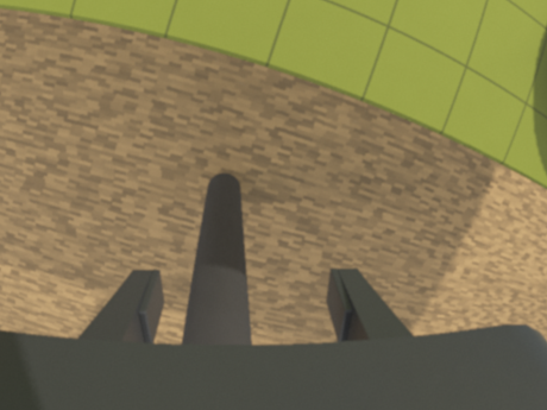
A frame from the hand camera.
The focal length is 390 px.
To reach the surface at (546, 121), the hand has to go right.
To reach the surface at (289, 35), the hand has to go right.
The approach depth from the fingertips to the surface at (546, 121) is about 10.8 cm.
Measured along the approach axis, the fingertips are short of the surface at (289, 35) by 10.4 cm.
